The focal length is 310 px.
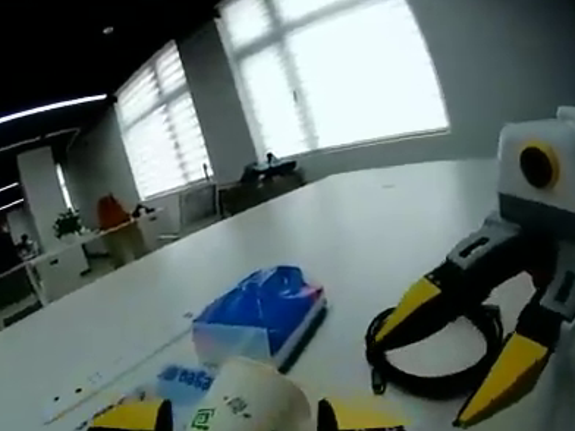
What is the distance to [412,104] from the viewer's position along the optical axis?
2.02 meters

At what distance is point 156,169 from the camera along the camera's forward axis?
3.81m

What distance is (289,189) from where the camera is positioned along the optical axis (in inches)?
97.30

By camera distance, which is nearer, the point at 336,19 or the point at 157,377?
the point at 157,377

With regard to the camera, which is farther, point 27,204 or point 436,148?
point 27,204

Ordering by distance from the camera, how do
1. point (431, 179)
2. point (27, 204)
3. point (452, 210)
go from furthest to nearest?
point (27, 204)
point (431, 179)
point (452, 210)

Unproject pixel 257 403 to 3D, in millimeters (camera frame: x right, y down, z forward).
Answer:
(-15, 105, 152)

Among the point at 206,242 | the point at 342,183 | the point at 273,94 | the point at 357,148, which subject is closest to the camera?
the point at 206,242

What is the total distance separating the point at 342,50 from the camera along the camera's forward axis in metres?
2.18

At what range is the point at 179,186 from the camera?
3.63m

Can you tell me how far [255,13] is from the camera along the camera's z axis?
2.46 meters

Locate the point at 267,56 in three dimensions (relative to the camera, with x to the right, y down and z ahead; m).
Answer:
(-0.141, -1.446, 2.553)

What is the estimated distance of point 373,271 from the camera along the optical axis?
0.44 meters

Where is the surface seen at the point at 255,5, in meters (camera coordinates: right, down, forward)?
(-0.227, -1.999, 2.433)

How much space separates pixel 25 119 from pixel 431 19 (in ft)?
15.56

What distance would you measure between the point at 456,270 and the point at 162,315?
43.4cm

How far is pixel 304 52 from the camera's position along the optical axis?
2.35 metres

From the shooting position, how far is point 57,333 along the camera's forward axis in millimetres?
453

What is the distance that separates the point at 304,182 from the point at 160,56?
245.4cm

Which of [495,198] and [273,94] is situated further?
[273,94]

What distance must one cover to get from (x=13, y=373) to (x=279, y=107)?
265.6 cm

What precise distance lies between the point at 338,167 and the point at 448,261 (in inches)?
91.44

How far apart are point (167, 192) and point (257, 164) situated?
1.67 metres
